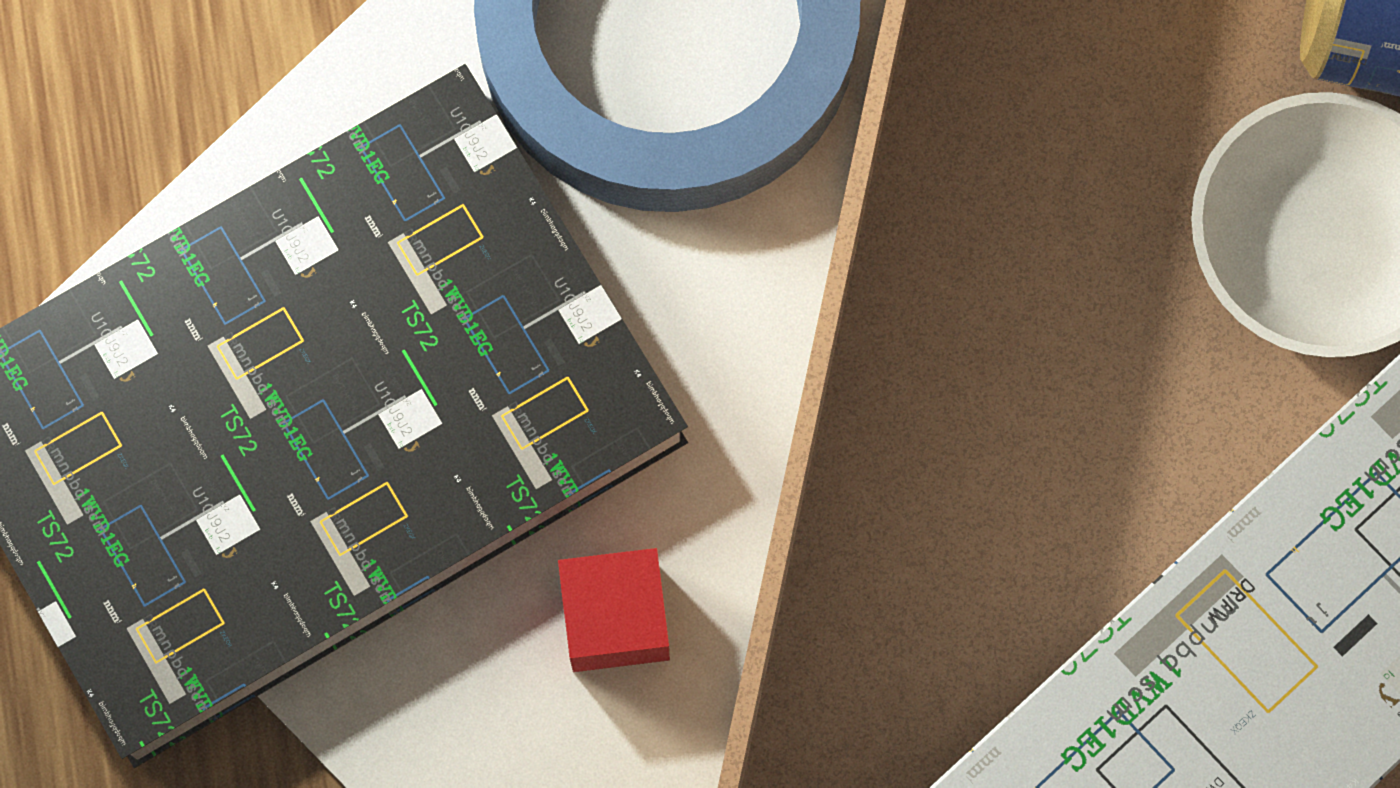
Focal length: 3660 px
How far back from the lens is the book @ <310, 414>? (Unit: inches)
Approximately 39 in
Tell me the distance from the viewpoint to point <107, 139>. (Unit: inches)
Approximately 41 in
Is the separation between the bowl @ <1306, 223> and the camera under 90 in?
Yes
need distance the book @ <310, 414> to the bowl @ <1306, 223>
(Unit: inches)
Approximately 11 in
